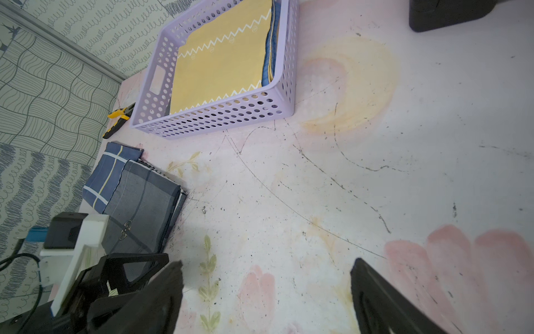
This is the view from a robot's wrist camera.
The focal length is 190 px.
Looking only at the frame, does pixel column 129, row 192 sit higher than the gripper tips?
Yep.
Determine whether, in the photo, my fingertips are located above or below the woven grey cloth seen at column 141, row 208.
Below.
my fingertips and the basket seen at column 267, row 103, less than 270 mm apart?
Yep.
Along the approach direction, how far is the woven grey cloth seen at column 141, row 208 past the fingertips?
262 mm.
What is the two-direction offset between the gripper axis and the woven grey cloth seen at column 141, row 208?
Left 271 mm; down 175 mm.
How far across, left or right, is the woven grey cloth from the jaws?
Left 271 mm.
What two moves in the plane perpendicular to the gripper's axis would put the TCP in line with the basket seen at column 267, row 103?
Right 3 mm; up 41 mm.
